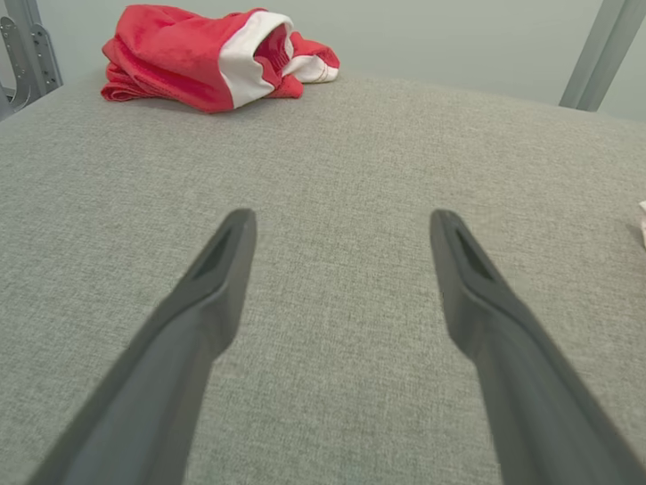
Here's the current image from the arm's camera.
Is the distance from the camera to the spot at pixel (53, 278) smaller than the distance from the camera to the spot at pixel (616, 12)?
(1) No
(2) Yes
2
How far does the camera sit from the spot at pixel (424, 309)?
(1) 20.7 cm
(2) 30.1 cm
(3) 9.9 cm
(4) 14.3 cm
1
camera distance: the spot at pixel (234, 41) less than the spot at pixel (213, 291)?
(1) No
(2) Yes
1
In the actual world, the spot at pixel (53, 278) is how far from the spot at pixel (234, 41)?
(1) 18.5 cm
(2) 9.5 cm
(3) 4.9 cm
1
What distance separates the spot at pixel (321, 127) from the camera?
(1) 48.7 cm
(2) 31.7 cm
2
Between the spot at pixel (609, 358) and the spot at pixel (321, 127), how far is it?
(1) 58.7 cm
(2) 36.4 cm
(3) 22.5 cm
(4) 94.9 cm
3
